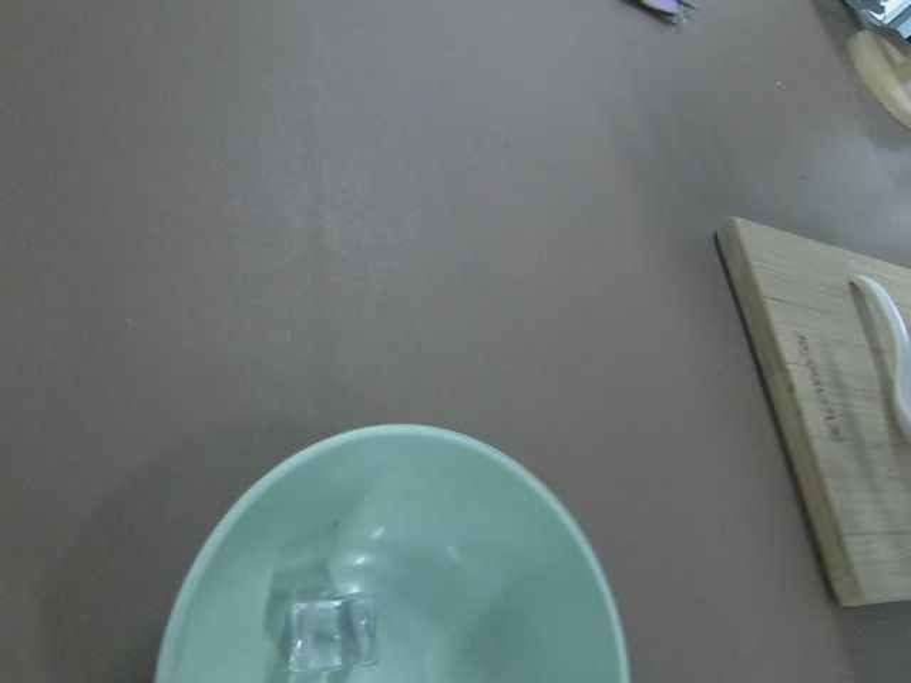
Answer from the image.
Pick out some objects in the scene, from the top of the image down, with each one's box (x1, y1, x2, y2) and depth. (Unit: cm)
- light wooden object: [848, 30, 911, 128], 74.9 cm
- wooden cutting board: [717, 219, 911, 605], 40.3 cm
- light green bowl: [155, 425, 629, 683], 23.2 cm
- clear plastic cube: [289, 593, 379, 673], 21.5 cm

